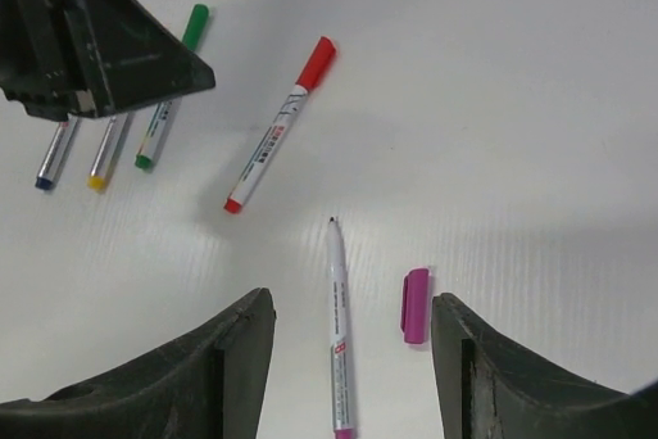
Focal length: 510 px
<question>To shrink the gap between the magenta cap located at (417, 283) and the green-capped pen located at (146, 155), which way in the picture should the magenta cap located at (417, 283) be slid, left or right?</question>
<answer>Left.</answer>
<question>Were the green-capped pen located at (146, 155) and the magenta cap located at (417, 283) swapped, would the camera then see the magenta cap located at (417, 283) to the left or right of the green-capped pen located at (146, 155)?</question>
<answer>Left.</answer>
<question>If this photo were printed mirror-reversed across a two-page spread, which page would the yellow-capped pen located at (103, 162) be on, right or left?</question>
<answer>Right.</answer>
